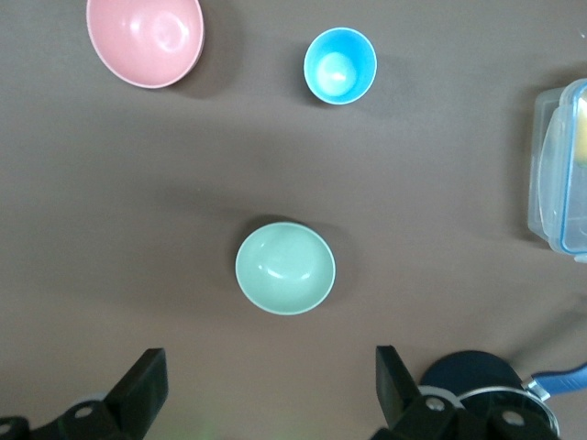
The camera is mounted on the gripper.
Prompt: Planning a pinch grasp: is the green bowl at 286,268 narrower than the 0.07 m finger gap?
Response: Nope.

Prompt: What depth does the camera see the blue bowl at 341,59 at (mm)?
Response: Roughly 430 mm.

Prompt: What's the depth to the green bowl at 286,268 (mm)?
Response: Roughly 523 mm.

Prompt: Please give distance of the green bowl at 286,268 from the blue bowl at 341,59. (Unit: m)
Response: Roughly 0.291 m.

